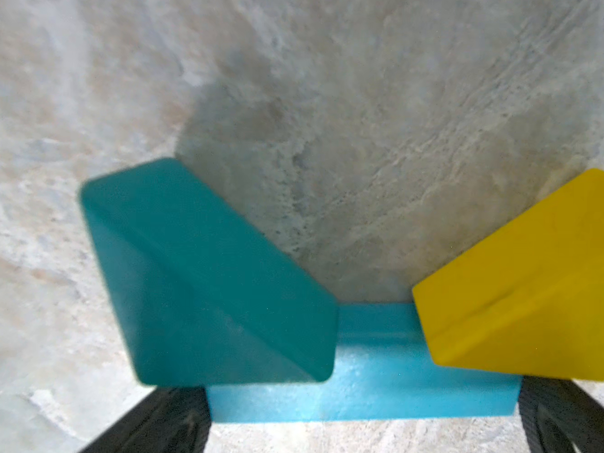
Q: please estimate depth for the marble tabletop at (343, 68)
Give it in inches. Roughly is fine. Answer in JSON.
A: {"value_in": 3}
Q: Calculate the distance from the surface at (154, 350) to the surface at (27, 131). Give it in inches. Roughly is fine. Answer in JSON.
A: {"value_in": 2}
Q: Camera-to-light-blue wooden cuboid at (390, 352) range? Give it in inches. Roughly is fine. Answer in JSON.
A: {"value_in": 3}
Q: Determine the distance from the surface at (496, 217) to the light-blue wooden cuboid at (390, 352). Give it in inches. Roughly is fine. Answer in JSON.
A: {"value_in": 2}
Q: Let me know the depth of the surface at (208, 52). Give it in inches. Roughly is fine. Answer in JSON.
A: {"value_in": 3}
Q: Report the depth value at the surface at (165, 116). Give it in inches. Roughly is fine. Answer in JSON.
A: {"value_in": 3}
